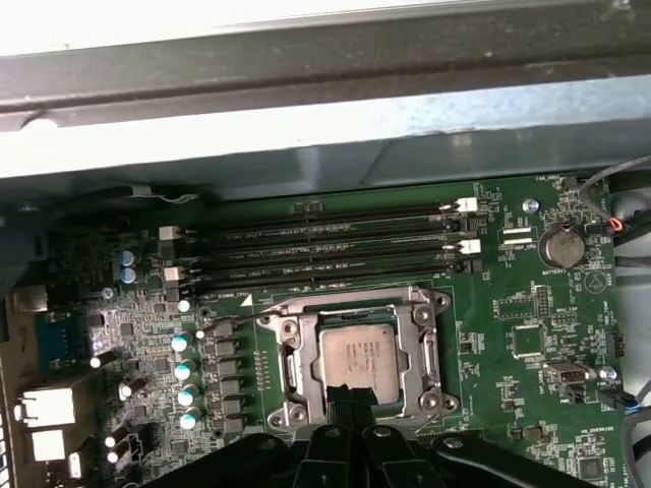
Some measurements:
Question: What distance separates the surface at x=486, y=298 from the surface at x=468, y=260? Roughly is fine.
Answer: Around 0.03m.

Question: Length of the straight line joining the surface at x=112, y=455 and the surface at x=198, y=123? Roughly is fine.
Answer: Approximately 0.21m.

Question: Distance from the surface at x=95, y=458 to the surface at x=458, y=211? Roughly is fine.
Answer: I'd say 0.23m.

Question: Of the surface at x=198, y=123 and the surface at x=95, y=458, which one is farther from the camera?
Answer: The surface at x=95, y=458 sits farther back.

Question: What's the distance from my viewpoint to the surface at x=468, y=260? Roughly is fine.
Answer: Looks like 0.20m.

